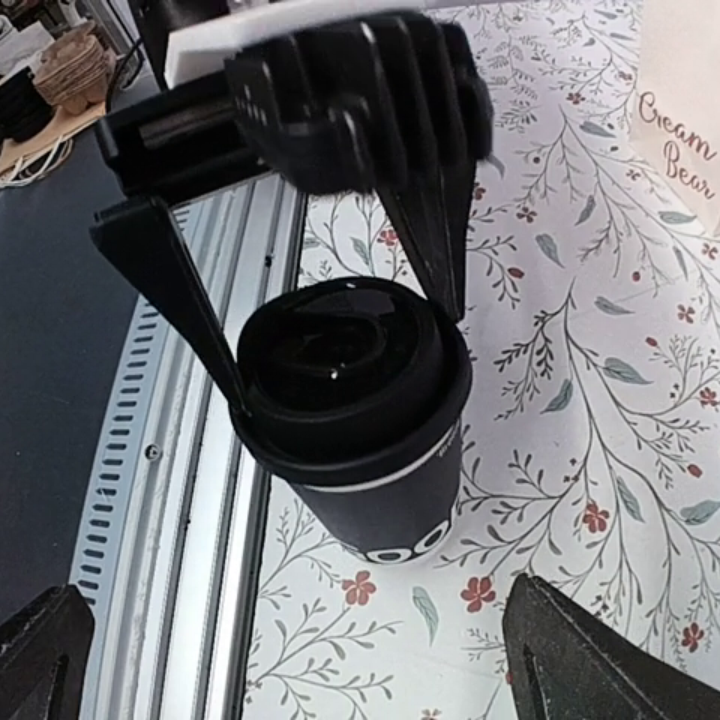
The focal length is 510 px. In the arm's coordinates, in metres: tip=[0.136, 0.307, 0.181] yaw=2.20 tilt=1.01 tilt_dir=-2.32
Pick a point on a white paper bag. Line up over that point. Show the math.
White paper bag: at (699, 90)
Going straight down, the gripper lands at: (397, 623)
Offset right in the image ≈ 0.252 m
Offset up in the image ≈ 0.248 m
Image right, in the arm's axes = (cos(yaw), sin(yaw)) = (cos(2.20), sin(2.20)) = (-0.589, 0.808)
Image up, in the arm's axes = (-sin(yaw), cos(yaw)) = (-0.808, -0.589)
Move = offset right · image right + offset up · image up = 0.252 · (-0.589, 0.808) + 0.248 · (-0.808, -0.589) = (-0.349, 0.058) m
New position = tip + move = (0.136, 0.307) + (-0.349, 0.058) = (-0.213, 0.365) m
Length of the move = √((-0.349)² + 0.058²) = 0.354 m
Lined up to begin with (within 0.02 m)? 0.354 ≥ 0.02, so no
